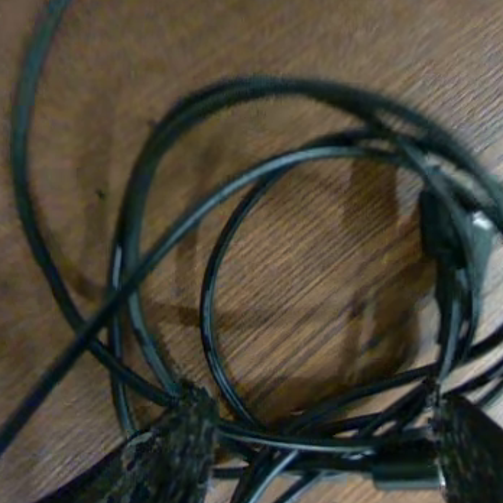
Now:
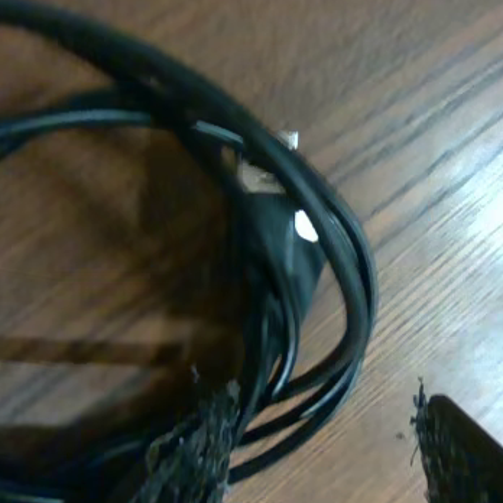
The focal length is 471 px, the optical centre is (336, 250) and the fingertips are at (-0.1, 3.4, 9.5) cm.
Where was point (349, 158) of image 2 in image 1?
out of view
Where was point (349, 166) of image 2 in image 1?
out of view
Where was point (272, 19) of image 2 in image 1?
[456, 76]
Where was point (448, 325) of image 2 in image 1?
out of view
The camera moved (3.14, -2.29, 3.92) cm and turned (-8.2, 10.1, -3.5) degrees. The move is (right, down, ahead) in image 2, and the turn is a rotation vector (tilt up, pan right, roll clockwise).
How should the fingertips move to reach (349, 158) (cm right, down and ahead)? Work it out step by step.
Same point in image 1: out of view, so can't triangulate
Estimated depth ~ 12.2 cm
Right of the camera = (x - centre x) * depth / focal length = (349 - 336) * 12.2 / 471 = 0.3 cm
Down from the camera = (y - centre y) * depth / focal length = (158 - 250) * 12.2 / 471 = -2.4 cm
From the fingertips = (right, down, depth) - fingertips = (0.3, -2.4, 12.2) - (-0.1, 3.4, 9.5) = (0.4, -5.8, 2.7) cm
Would the fingertips close on that exact spot? no
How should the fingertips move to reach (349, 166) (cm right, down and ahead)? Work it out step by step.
Same point in image 1: out of view, so can't triangulate
Estimated depth ~ 12.2 cm
Right of the camera = (x - centre x) * depth / focal length = (349 - 336) * 12.2 / 471 = 0.3 cm
Down from the camera = (y - centre y) * depth / focal length = (166 - 250) * 12.2 / 471 = -2.2 cm
From the fingertips = (right, down, depth) - fingertips = (0.3, -2.2, 12.2) - (-0.1, 3.4, 9.5) = (0.4, -5.6, 2.7) cm
Would the fingertips close on that exact spot? no
